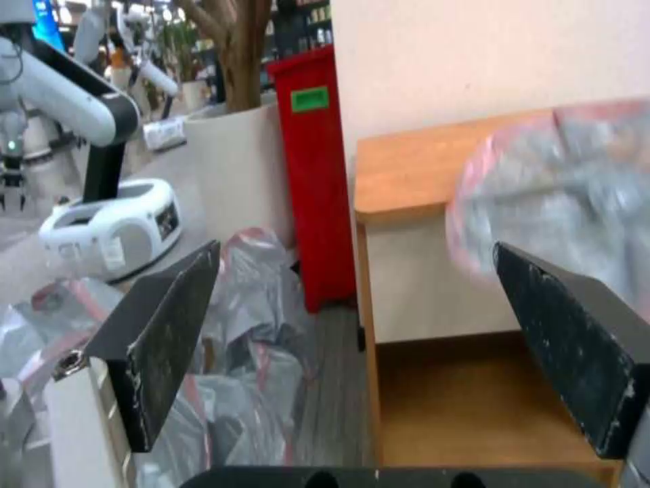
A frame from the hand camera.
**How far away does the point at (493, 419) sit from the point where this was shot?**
Around 24 inches.

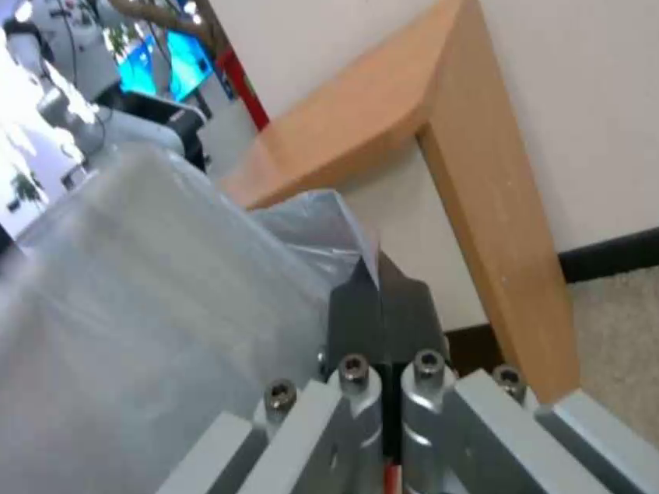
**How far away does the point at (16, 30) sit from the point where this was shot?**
Around 62 inches.

